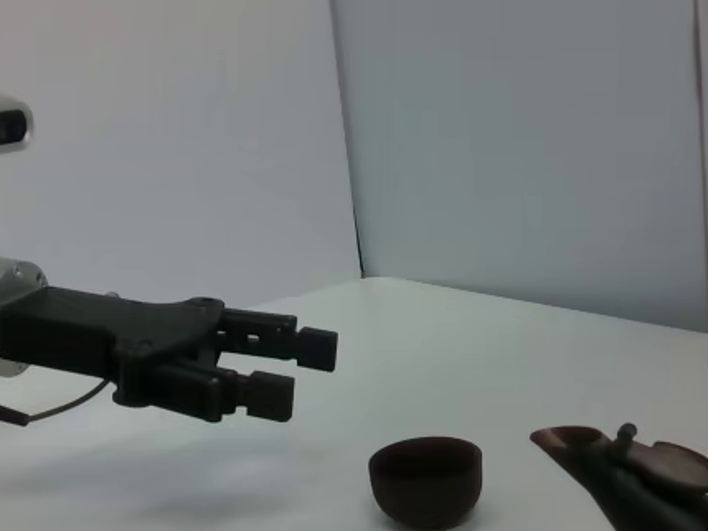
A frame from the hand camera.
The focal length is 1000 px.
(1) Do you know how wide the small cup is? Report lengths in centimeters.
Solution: approximately 4.8 centimeters
